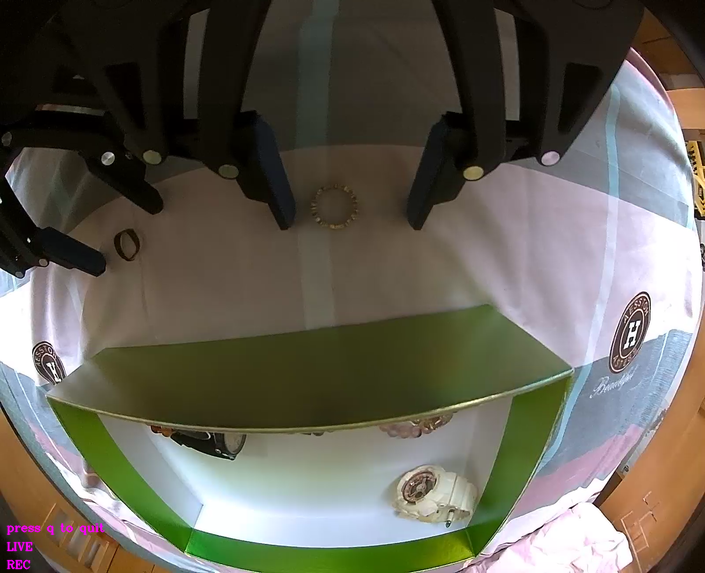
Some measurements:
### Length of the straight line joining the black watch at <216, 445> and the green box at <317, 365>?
~0.092 m

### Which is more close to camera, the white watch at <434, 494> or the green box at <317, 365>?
The green box, it seems.

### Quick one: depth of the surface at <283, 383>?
About 0.093 m.

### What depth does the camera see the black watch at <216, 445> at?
It's about 0.125 m away.

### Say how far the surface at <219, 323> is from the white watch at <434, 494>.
Around 0.174 m.

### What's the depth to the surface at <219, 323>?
Estimated at 0.138 m.

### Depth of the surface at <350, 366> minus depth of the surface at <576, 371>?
Roughly -0.055 m.

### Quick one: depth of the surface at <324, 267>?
About 0.131 m from the camera.

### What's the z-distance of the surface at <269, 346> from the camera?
That's 0.125 m.

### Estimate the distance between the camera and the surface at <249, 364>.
That's 0.109 m.

